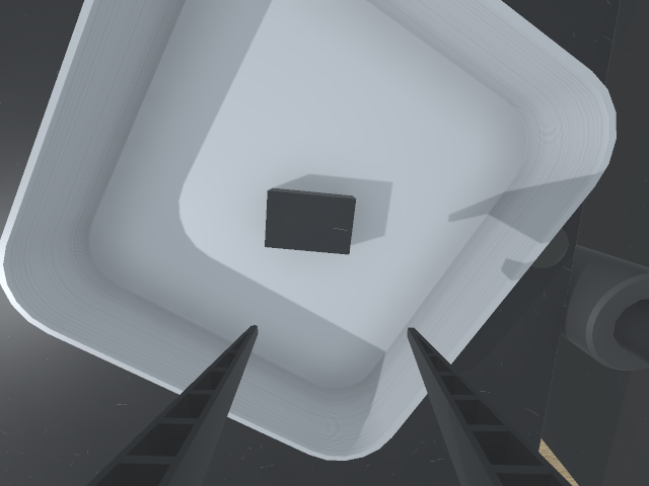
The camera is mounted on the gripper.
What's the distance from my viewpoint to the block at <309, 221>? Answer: 22.1 cm
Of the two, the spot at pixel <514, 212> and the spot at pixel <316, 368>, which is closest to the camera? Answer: the spot at pixel <514, 212>
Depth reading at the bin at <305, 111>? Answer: 22.4 cm
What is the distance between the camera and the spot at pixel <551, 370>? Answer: 28.5 cm
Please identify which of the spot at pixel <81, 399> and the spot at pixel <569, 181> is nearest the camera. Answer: the spot at pixel <569, 181>
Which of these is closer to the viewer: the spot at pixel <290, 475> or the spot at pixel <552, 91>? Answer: the spot at pixel <552, 91>
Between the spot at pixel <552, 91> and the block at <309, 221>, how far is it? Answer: 16.8 cm
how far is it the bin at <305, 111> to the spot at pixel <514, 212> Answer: 16.4 cm
